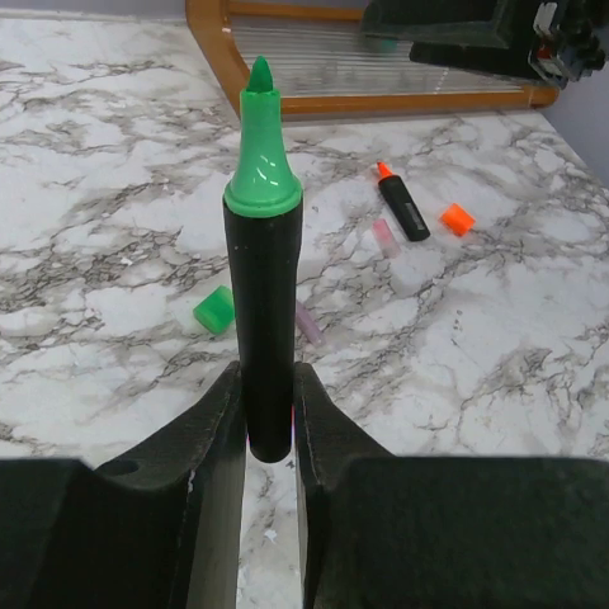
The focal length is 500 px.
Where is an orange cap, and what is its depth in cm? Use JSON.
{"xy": [456, 216], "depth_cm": 51.8}
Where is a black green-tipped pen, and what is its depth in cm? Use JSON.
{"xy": [263, 190], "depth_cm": 9.6}
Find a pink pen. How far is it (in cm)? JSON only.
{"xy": [306, 324], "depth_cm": 39.6}
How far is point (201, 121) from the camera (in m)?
0.490
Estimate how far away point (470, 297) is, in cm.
48.0
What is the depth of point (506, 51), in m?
0.251
